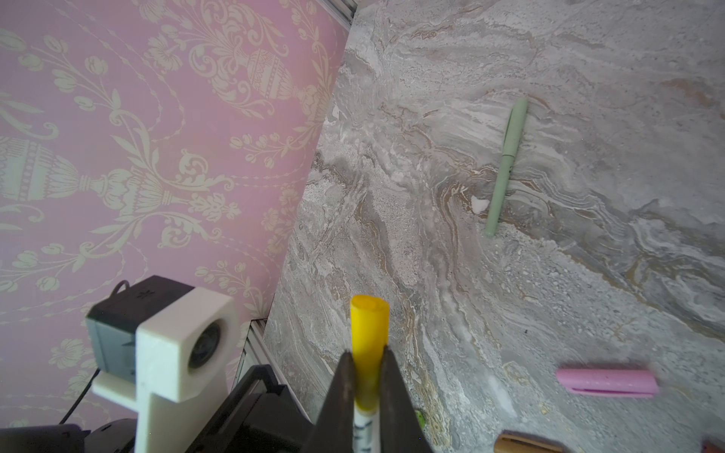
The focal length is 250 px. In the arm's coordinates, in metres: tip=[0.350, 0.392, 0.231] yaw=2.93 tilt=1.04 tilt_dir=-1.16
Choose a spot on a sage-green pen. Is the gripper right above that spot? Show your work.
Sage-green pen: at (506, 164)
Spot straight below the gripper: (519, 329)
Error right in the picture ~ 0.018 m, ignoring height (the point only appears left of the landing spot because of the viewpoint)
Error up in the picture ~ 0.151 m
Picture right, in the arm's axes = (cos(yaw), sin(yaw)) = (cos(2.93), sin(2.93)) = (-0.978, 0.210)
Picture up, in the arm's axes = (-sin(yaw), cos(yaw)) = (-0.210, -0.978)
Move = error right * picture right + error up * picture up = 0.018 * (-0.978, 0.210) + 0.151 * (-0.210, -0.978) = (-0.049, -0.144) m
New position = tip + move = (0.350, 0.392) + (-0.049, -0.144) = (0.301, 0.248) m
Length of the move = sqrt((-0.049)**2 + (-0.144)**2) = 0.152 m
Lined up (within 0.02 m)? 0.152 >= 0.02, so no
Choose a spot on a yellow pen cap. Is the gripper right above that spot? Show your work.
Yellow pen cap: at (368, 325)
Spot straight below the gripper: (519, 329)
Error right in the picture ~ 0.013 m, ignoring height (the point only appears left of the landing spot because of the viewpoint)
Error up in the picture ~ 0.014 m
Picture right, in the arm's axes = (cos(yaw), sin(yaw)) = (cos(2.93), sin(2.93)) = (-0.978, 0.210)
Picture up, in the arm's axes = (-sin(yaw), cos(yaw)) = (-0.210, -0.978)
Move = error right * picture right + error up * picture up = 0.013 * (-0.978, 0.210) + 0.014 * (-0.210, -0.978) = (-0.016, -0.011) m
New position = tip + move = (0.350, 0.392) + (-0.016, -0.011) = (0.334, 0.381) m
Length of the move = sqrt((-0.016)**2 + (-0.011)**2) = 0.019 m
Lined up (within 0.02 m)? 0.019 < 0.02, so yes
